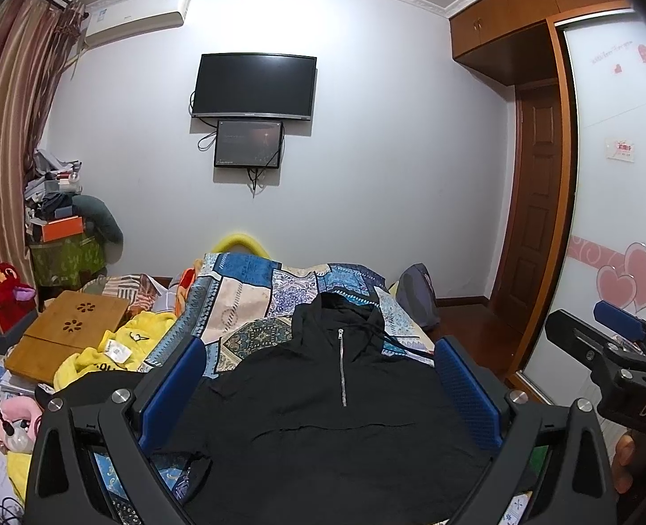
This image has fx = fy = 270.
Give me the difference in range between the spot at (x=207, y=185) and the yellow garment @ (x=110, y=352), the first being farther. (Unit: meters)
1.06 metres.
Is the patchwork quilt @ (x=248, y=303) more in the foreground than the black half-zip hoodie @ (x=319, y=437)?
No.
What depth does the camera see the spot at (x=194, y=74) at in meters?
1.25 metres.
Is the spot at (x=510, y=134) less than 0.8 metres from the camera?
No.
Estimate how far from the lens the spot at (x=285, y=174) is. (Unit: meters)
1.58 metres.
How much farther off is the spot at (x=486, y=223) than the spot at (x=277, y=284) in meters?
1.04 metres.
